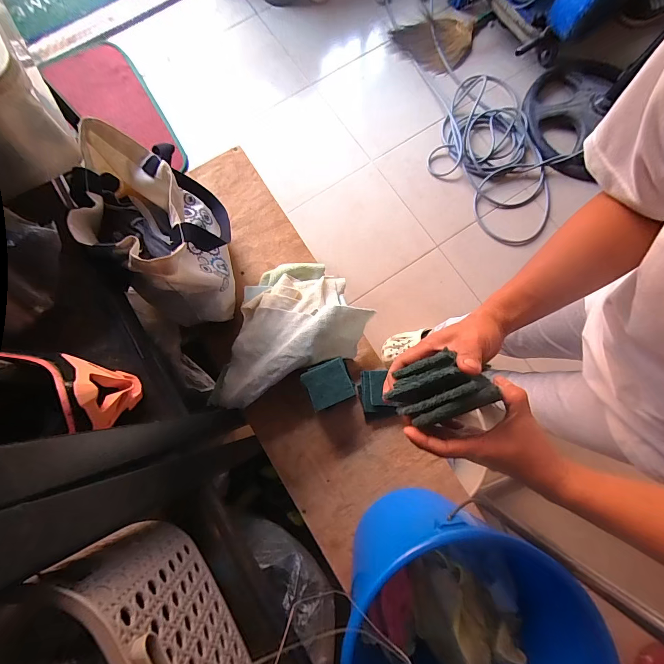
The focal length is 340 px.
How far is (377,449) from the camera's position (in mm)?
694

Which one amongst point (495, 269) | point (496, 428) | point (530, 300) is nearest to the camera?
point (496, 428)

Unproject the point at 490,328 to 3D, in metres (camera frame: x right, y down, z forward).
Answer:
(0.157, -0.004, 0.335)

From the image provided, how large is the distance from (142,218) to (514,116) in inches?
54.12

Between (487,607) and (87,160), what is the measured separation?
892 millimetres

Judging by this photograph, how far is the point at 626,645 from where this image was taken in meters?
1.068

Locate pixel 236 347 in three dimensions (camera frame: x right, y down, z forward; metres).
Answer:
(-0.195, 0.032, 0.689)

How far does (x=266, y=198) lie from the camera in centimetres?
78.7

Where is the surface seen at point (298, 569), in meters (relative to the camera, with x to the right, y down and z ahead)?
(-0.060, 0.430, 0.614)

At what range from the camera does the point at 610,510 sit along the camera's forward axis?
0.284 metres

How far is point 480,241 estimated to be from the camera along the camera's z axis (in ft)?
3.932

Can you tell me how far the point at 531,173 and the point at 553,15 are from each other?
50.9 centimetres

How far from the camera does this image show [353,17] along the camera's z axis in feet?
4.398

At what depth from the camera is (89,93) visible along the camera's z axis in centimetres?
137.3

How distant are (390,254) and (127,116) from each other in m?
1.272

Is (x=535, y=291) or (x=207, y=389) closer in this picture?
(x=535, y=291)

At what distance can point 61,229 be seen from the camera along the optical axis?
1.563 feet

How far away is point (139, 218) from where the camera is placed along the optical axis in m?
0.538

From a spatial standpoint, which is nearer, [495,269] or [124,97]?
[495,269]

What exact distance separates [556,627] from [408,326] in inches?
31.72

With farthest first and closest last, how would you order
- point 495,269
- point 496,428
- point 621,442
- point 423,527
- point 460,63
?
point 460,63, point 495,269, point 423,527, point 621,442, point 496,428

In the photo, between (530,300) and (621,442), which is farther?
(621,442)

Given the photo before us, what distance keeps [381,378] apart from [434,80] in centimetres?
131.1
